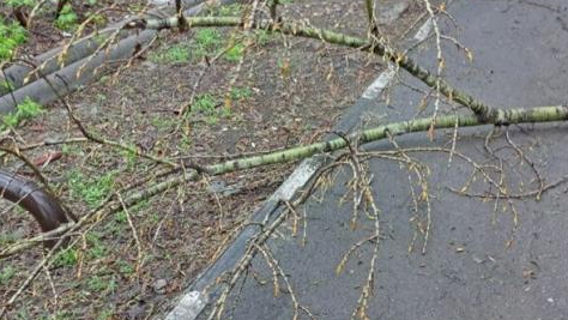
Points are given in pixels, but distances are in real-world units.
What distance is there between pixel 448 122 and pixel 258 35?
1457 millimetres

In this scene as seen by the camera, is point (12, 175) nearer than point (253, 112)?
Yes

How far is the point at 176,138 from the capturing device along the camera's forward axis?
4.45m

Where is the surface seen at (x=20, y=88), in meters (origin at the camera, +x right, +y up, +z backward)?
(-2.21, 0.61, -4.88)

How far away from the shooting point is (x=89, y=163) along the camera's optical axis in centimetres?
418

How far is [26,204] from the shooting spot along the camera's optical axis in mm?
3012

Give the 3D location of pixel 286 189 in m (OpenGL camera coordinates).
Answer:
(0.02, -0.20, -3.78)

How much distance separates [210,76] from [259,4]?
8.08 feet

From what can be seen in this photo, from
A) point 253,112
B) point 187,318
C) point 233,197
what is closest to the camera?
point 187,318

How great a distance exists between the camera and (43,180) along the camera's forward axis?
2.92 meters

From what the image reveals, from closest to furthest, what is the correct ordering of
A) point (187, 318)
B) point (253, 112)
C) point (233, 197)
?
point (187, 318) < point (233, 197) < point (253, 112)

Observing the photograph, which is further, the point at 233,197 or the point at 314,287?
the point at 233,197

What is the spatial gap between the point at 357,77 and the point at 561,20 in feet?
8.90

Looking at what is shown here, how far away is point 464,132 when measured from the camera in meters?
4.31

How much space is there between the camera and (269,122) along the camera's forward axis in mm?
4653

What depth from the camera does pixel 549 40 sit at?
5.86m

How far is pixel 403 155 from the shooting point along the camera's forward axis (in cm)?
316

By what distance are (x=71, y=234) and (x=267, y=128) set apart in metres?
2.20

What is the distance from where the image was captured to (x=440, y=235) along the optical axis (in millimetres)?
3418

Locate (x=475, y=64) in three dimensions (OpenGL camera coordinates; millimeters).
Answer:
(1831, 918, -5407)

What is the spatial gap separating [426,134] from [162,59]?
2781mm

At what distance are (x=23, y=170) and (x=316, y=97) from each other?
240 centimetres

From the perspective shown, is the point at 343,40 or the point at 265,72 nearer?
the point at 343,40
